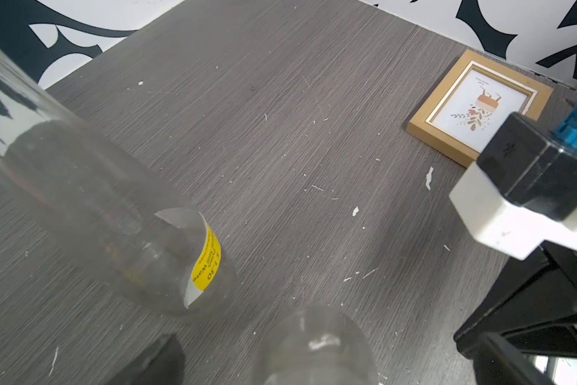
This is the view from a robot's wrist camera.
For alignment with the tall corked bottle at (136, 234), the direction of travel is left.
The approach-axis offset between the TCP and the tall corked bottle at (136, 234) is 8.3 centimeters.
